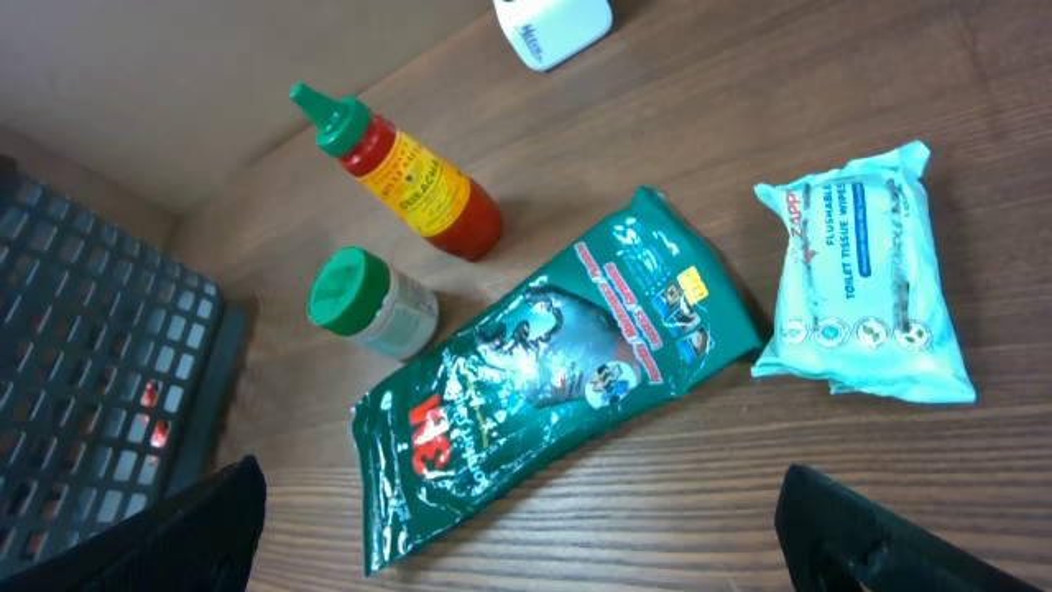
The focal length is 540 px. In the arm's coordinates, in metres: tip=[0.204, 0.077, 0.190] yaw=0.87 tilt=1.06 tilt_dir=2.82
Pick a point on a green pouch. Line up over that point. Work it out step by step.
Green pouch: pixel (622, 323)
Spot straight below the gripper: (765, 555)
Offset right in the picture ≈ -0.053 m
Offset up in the picture ≈ 0.128 m
Picture right, in the arm's axes = (cos(yaw), sin(yaw)) = (cos(0.87), sin(0.87)) = (0.645, 0.764)
Picture up, in the arm's axes = (-sin(yaw), cos(yaw)) = (-0.764, 0.645)
Move = offset right * picture right + offset up * picture up = -0.053 * (0.645, 0.764) + 0.128 * (-0.764, 0.645) = (-0.132, 0.042) m
Goal = tip + move = (0.204, 0.077) + (-0.132, 0.042) = (0.072, 0.119) m
Distance to move = sqrt((-0.132)^2 + 0.042^2) = 0.139 m
Lined up before the move (within 0.02 m)? 0.139 >= 0.02, so no
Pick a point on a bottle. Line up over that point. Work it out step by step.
Bottle: pixel (447, 208)
Spot straight below the gripper: (765, 555)
Offset right in the picture ≈ -0.161 m
Offset up in the picture ≈ 0.233 m
Picture right, in the arm's axes = (cos(yaw), sin(yaw)) = (cos(0.87), sin(0.87)) = (0.645, 0.764)
Picture up, in the arm's axes = (-sin(yaw), cos(yaw)) = (-0.764, 0.645)
Move = offset right * picture right + offset up * picture up = -0.161 * (0.645, 0.764) + 0.233 * (-0.764, 0.645) = (-0.282, 0.027) m
Goal = tip + move = (0.204, 0.077) + (-0.282, 0.027) = (-0.078, 0.104) m
Distance to move = sqrt((-0.282)^2 + 0.027^2) = 0.283 m
Lined up before the move (within 0.02 m)? 0.283 >= 0.02, so no
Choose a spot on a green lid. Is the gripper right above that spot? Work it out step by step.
Green lid: pixel (352, 285)
Spot straight below the gripper: (765, 555)
Offset right in the picture ≈ -0.226 m
Offset up in the picture ≈ 0.177 m
Picture right, in the arm's axes = (cos(yaw), sin(yaw)) = (cos(0.87), sin(0.87)) = (0.645, 0.764)
Picture up, in the arm's axes = (-sin(yaw), cos(yaw)) = (-0.764, 0.645)
Move = offset right * picture right + offset up * picture up = -0.226 * (0.645, 0.764) + 0.177 * (-0.764, 0.645) = (-0.281, -0.058) m
Goal = tip + move = (0.204, 0.077) + (-0.281, -0.058) = (-0.077, 0.019) m
Distance to move = sqrt((-0.281)^2 + (-0.058)^2) = 0.287 m
Lined up (within 0.02 m)? 0.287 >= 0.02, so no
